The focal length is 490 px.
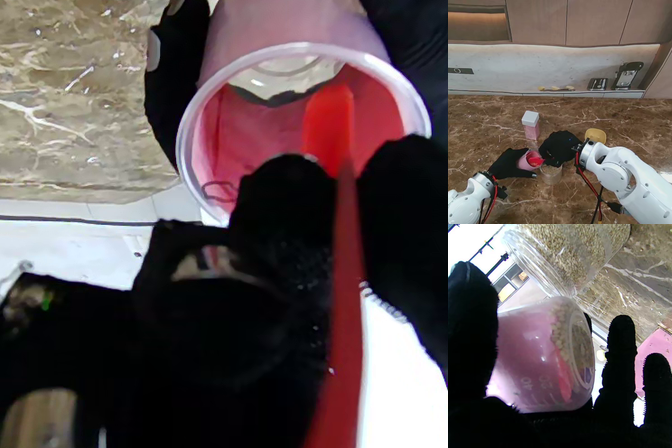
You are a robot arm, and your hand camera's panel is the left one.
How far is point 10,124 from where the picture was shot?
44.4 centimetres

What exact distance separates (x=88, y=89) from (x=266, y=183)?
37.0 centimetres

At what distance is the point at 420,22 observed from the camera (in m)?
0.142

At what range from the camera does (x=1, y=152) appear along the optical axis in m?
0.499

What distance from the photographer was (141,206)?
0.957 meters

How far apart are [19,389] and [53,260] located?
2.215 feet

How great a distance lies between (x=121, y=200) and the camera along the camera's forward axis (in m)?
0.869

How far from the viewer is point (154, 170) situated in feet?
2.455

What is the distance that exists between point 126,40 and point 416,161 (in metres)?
0.319

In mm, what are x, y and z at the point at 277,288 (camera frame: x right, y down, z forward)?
(8, 10, 75)

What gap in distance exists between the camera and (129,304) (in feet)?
0.241

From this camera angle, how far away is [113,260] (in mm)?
821

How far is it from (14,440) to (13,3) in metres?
0.299

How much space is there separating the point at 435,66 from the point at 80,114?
379 mm

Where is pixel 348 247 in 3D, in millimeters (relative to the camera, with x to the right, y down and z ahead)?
(20, 4, 87)

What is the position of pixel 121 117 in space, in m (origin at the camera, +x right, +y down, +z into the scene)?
(-0.107, -0.111, 0.503)

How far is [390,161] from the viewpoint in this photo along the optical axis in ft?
0.311

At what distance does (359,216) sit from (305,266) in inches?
0.64
